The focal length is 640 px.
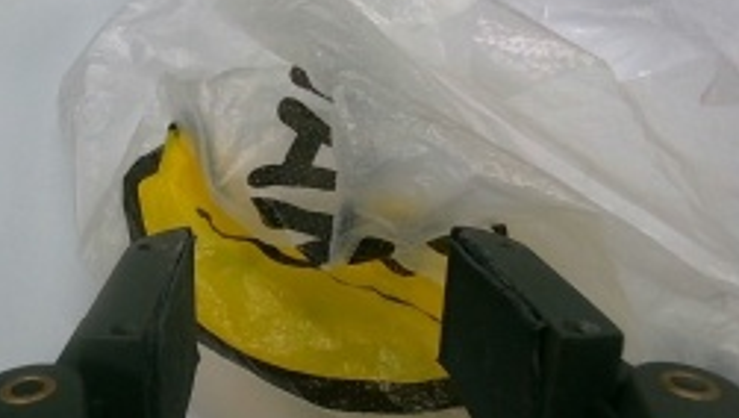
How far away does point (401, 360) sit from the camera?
0.395 ft

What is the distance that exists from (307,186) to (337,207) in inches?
0.53

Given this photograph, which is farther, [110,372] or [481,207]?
[481,207]

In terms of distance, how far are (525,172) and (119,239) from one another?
87 mm

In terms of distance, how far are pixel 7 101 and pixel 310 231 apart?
0.541ft

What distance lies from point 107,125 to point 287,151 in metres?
0.070

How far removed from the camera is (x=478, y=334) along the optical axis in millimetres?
91

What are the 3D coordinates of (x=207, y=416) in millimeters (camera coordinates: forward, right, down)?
(157, -41, 53)

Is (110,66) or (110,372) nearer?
(110,372)

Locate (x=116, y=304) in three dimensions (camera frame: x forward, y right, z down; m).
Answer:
(0.079, -0.033, 0.012)

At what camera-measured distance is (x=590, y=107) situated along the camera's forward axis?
122 mm

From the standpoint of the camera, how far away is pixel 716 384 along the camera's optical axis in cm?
7.6

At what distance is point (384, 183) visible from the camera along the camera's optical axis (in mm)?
106

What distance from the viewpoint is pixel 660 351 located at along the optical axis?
10.8 cm

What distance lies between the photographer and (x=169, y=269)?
9.0cm

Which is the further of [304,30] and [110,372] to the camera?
[304,30]

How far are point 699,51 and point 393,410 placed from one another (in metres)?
0.162

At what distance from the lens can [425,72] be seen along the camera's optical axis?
0.392 feet

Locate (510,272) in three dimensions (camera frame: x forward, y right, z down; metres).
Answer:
(0.088, 0.018, 0.009)

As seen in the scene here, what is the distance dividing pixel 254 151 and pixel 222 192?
0.011 meters

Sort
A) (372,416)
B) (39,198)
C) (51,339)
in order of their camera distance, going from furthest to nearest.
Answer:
(39,198) → (51,339) → (372,416)

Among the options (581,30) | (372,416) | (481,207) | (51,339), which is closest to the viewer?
(481,207)

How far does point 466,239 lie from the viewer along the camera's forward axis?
9.6 cm
